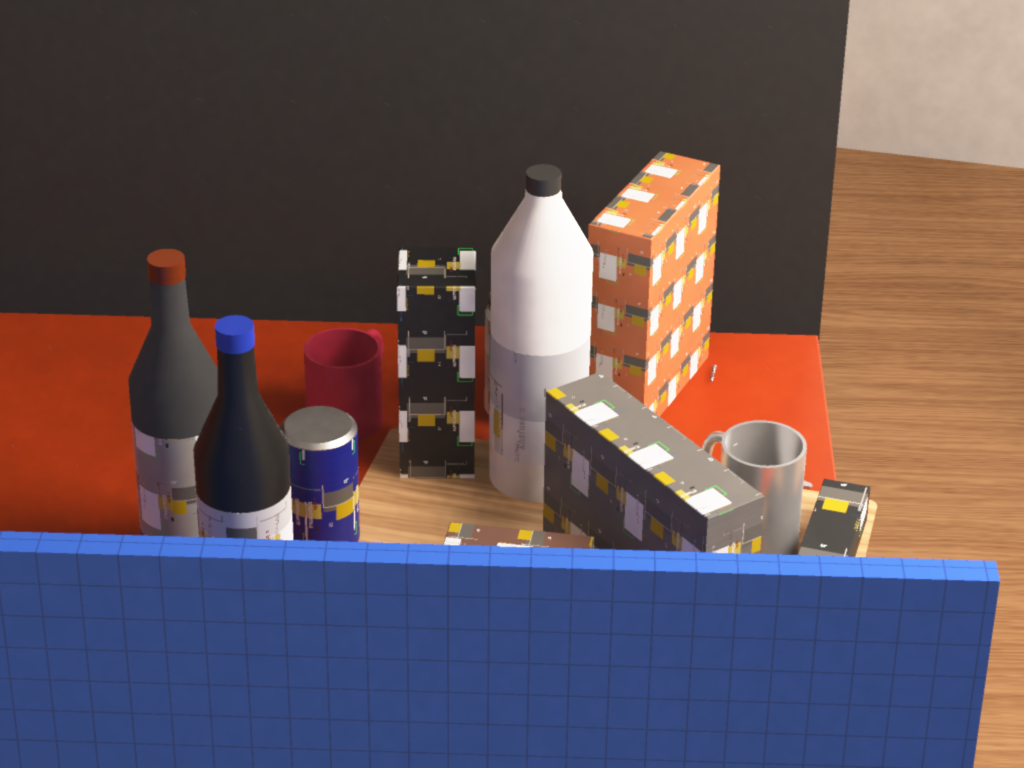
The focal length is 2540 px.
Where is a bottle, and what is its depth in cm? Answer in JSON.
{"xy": [535, 328], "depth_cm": 218.5}
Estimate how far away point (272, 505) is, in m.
2.016
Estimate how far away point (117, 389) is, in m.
2.435
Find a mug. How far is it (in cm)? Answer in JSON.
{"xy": [346, 374], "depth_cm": 232.5}
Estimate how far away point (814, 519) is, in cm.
220.1
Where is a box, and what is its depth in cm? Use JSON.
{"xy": [638, 478], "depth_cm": 207.9}
